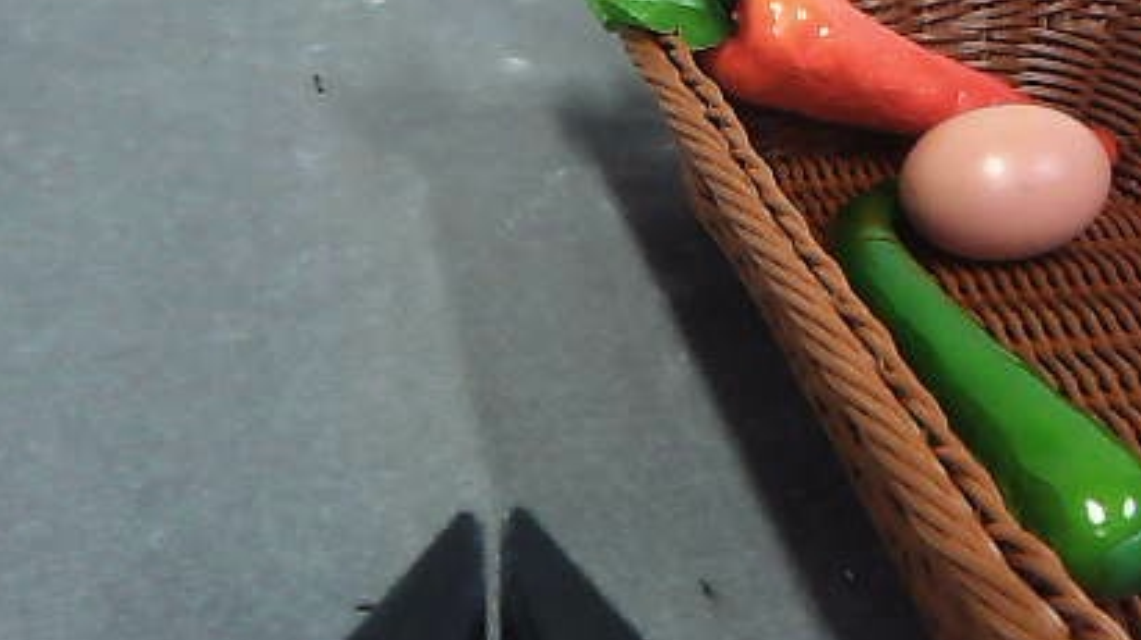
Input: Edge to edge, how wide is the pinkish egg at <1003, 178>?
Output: I'd put it at 0.057 m.
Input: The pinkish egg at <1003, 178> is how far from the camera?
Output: Approximately 0.344 m.
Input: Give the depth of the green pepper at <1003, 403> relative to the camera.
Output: Maybe 0.265 m.
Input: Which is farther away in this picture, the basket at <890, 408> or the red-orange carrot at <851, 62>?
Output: The more distant is the red-orange carrot.
